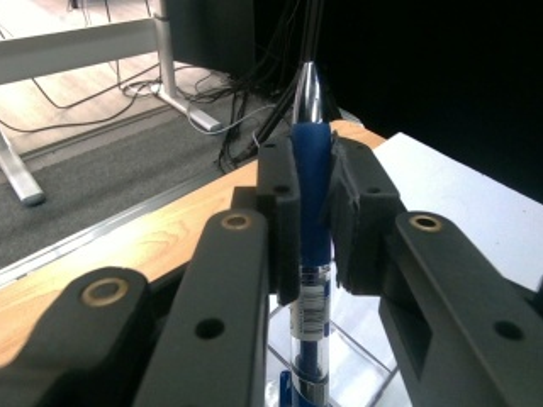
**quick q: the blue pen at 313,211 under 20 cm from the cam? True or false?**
true

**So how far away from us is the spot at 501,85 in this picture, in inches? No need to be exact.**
~39 in

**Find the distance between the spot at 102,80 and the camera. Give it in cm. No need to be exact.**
~205 cm

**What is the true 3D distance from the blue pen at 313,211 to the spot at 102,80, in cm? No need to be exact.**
~227 cm

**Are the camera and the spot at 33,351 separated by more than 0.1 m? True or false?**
false

